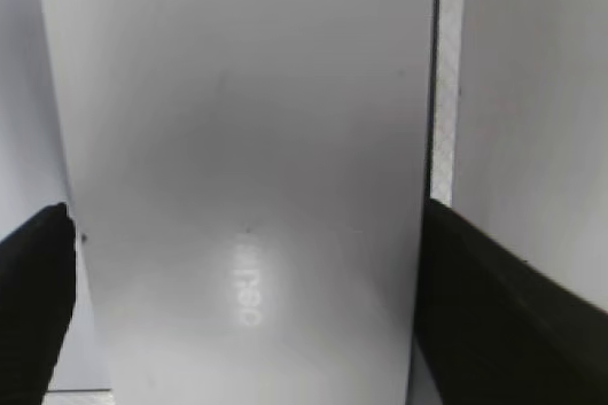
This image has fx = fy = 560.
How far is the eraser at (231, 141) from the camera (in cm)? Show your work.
Actual size ≈ 6.0 cm
Edge pixels: (63, 141), (425, 141)
Size in the image = 425 - 63 = 362 px
Distance from the camera = focal length * actual size / size in the image = 560 * 6.0 / 362 = 9.3 cm
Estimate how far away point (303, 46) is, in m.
0.089
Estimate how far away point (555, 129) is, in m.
0.130
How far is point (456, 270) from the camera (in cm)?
9.5
